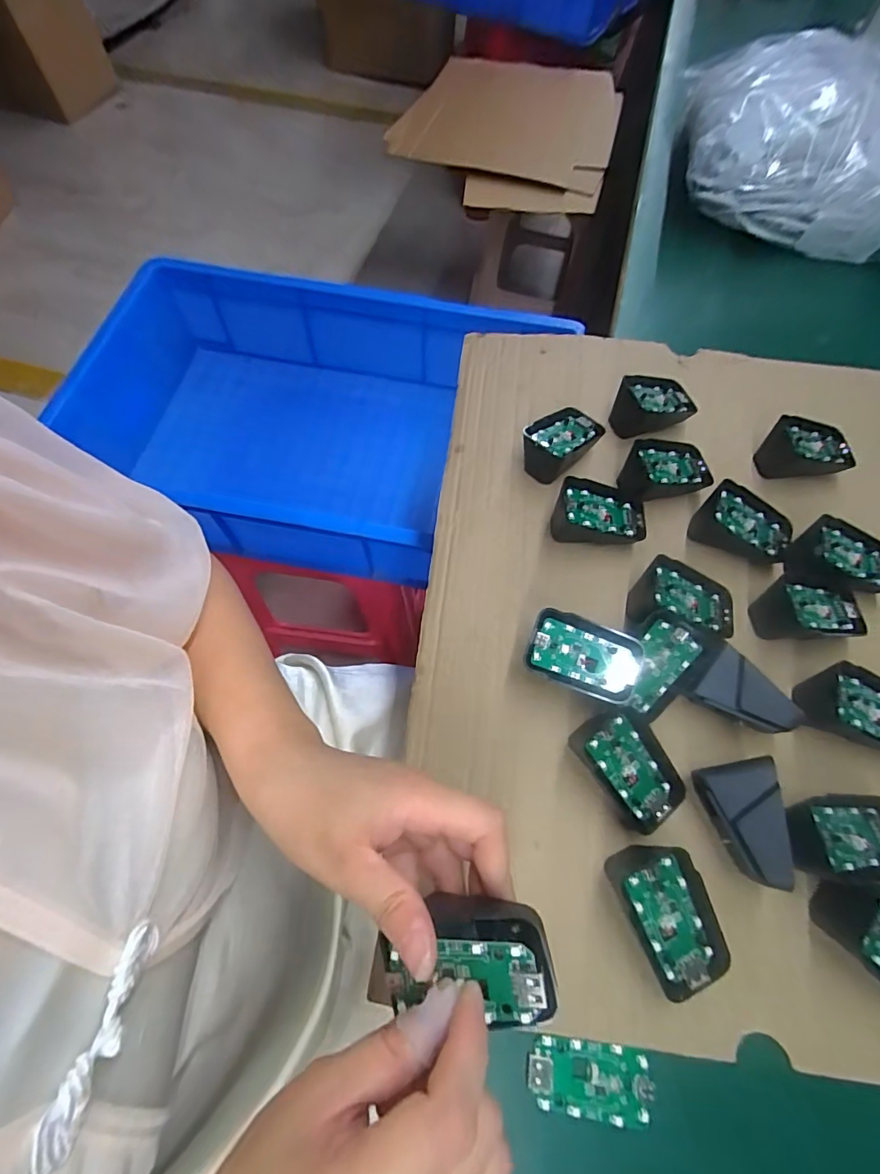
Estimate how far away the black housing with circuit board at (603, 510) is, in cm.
37.9
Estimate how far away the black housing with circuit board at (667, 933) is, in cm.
26.7
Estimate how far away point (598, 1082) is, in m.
0.247
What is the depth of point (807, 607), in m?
0.332
